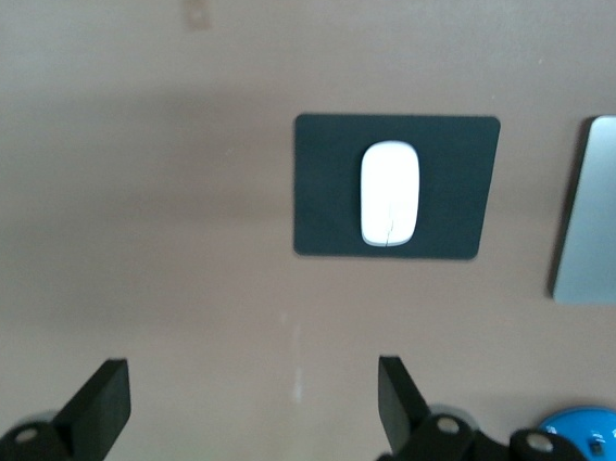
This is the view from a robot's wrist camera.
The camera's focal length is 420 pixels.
1. Is the white mouse @ (391,162) right of the gripper or left of it? Answer in a sentence.
Measured against the claw, the white mouse @ (391,162) lies right.
2. How far ahead along the tool axis is the white mouse @ (391,162) from the TCP, in centimeters? Answer in a sentence.
Counting only the direction the gripper points, the white mouse @ (391,162) is ahead of the jaw tips by 27.3 cm.
3. Looking at this wrist-camera photo, should the end effector go up or down to be pointed right at the white mouse @ (391,162)? Answer in a sentence.
To face the white mouse @ (391,162) head-on, the arm should shift in its camera frame up.
